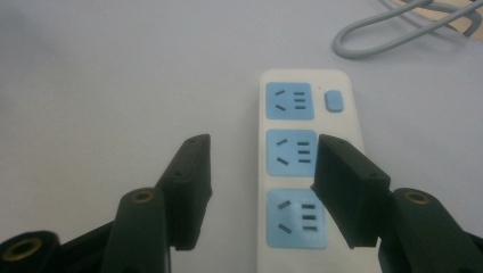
To tow the small blue switch near column 334, row 101 toward the nearer side edge of the picture, do you pull it left? Format: JSON
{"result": "no"}

Where would the small blue switch near column 334, row 101 land, top or bottom, once the image is given a quarter-turn counterclockwise? Format: JSON
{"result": "top"}

